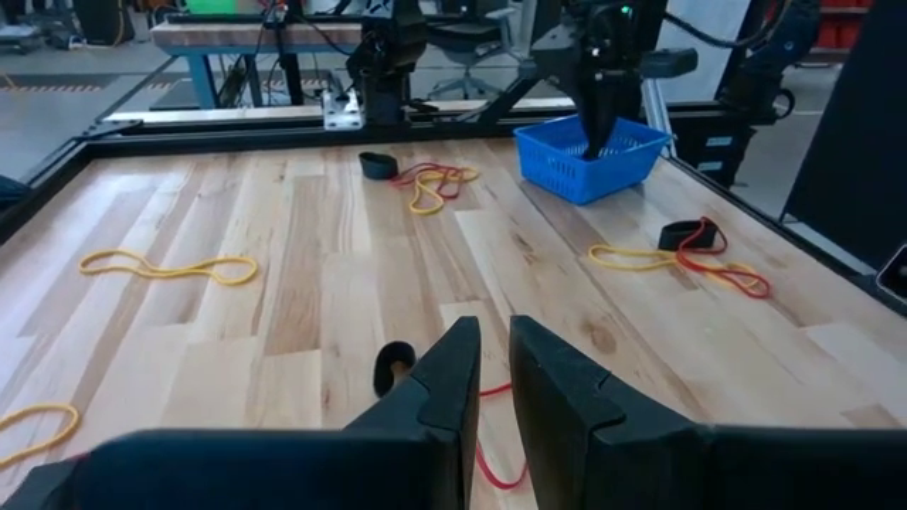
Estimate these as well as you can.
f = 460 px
Question: Would the blue basket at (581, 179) remain out ahead of the end effector after it moves 8 inches forward?
A: No
B: Yes
Answer: B

Question: What's the left-right separation from the fingertips to the blue basket?
A: right 4.6 inches
B: left 4.6 inches
Answer: A

